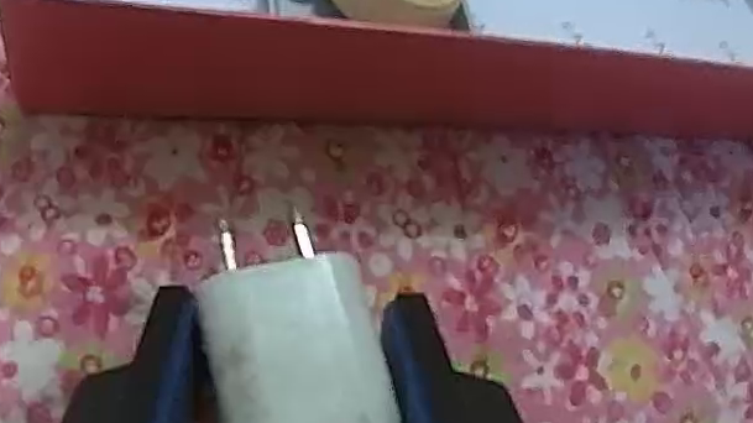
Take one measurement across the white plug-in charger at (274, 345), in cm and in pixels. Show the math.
True size ≈ 2.4 cm
Endpoints: (208, 360), (373, 324)
Size in the image = √((373 - 208)² + (360 - 324)²) = 169 px
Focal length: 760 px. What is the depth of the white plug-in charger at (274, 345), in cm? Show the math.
Distance = focal length × true size / size in the image = 760 × 2.4 / 169 = 10.8 cm
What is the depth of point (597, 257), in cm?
14.3
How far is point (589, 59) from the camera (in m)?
0.133
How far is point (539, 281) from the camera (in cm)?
13.8
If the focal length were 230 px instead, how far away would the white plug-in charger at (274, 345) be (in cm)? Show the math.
Distance = focal length × true size / size in the image = 230 × 2.4 / 169 = 3.3 cm
